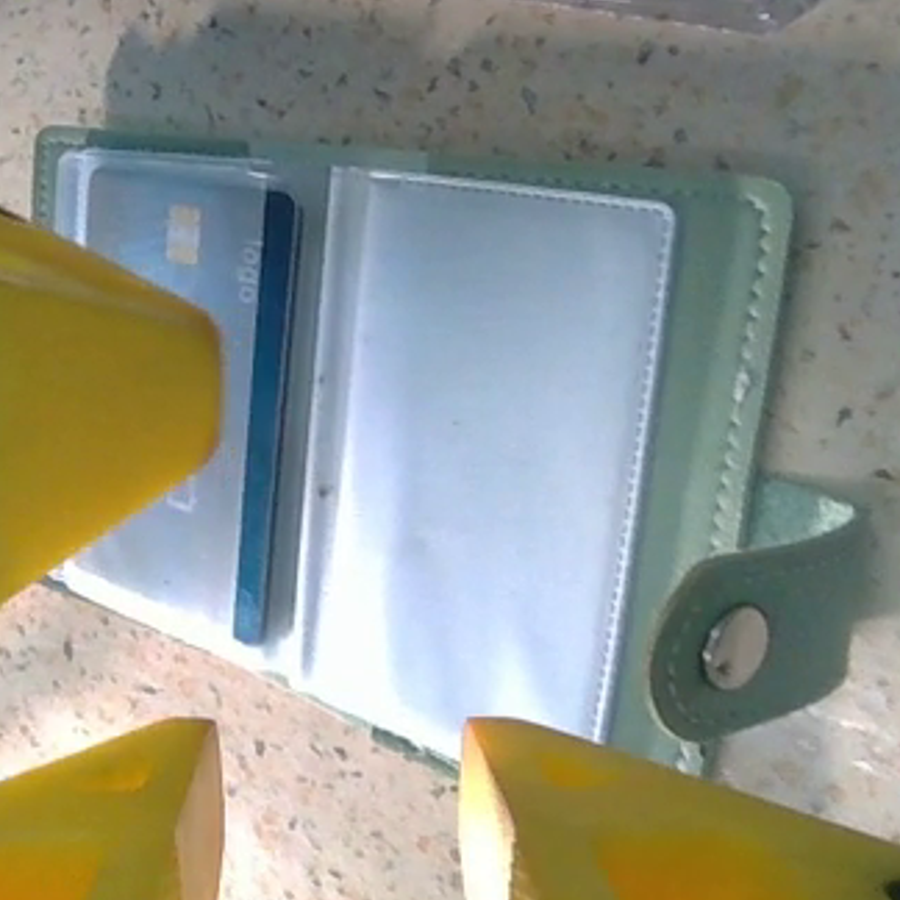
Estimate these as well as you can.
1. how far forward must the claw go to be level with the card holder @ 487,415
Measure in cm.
8.2 centimetres
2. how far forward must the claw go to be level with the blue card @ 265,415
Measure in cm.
10.6 centimetres
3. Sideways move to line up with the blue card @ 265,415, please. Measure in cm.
left 1.2 centimetres
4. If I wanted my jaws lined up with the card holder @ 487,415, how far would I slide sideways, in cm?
right 2.4 centimetres
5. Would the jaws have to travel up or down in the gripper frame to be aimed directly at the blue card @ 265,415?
down
